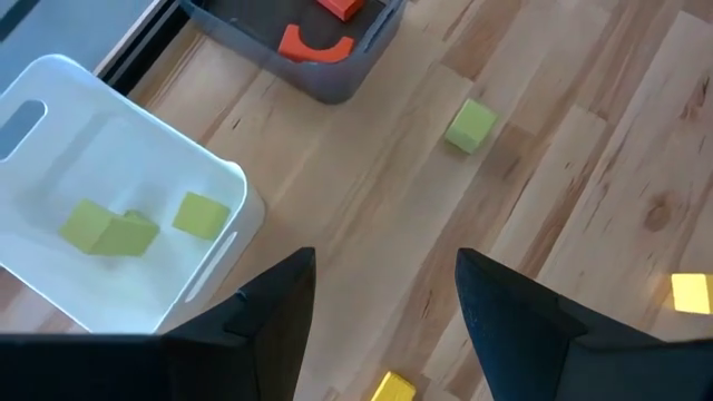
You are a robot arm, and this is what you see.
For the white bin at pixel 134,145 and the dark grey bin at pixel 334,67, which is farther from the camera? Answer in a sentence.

The white bin is the farther one.

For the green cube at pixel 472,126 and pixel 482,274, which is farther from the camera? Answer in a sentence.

The green cube at pixel 472,126 is the farther one.

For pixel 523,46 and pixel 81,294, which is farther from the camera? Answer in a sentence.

Pixel 523,46 is the farther one.

